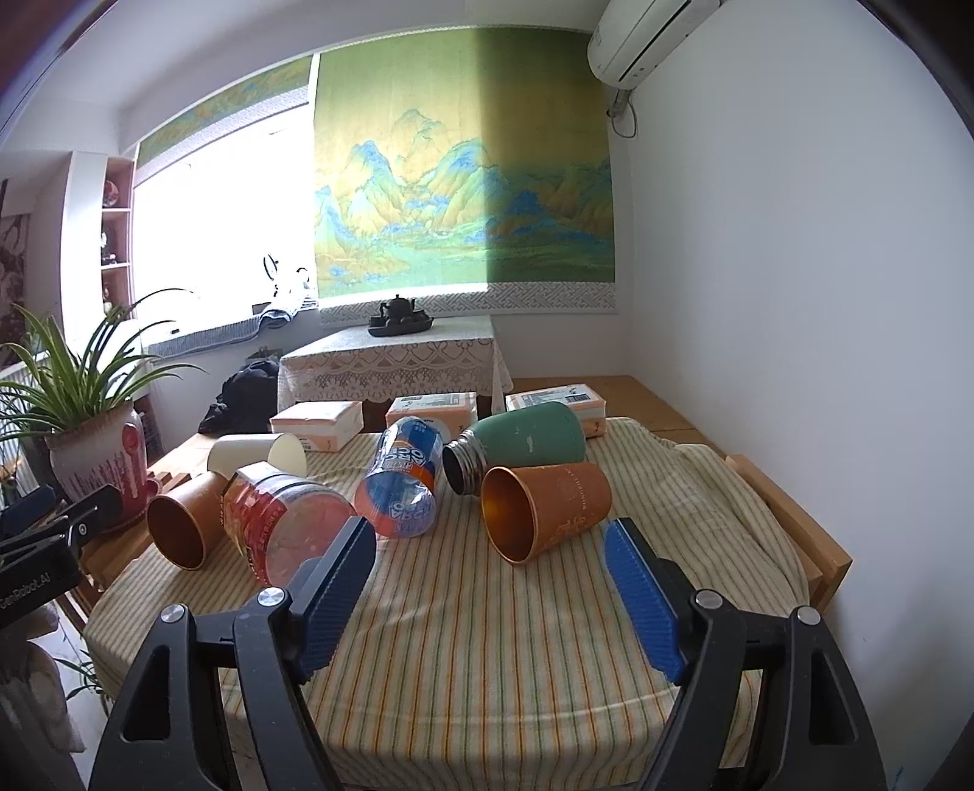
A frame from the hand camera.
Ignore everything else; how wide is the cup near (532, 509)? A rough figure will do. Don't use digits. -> Six centimetres
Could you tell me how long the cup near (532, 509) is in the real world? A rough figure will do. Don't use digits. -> Ten centimetres
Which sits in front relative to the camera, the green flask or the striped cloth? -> The striped cloth
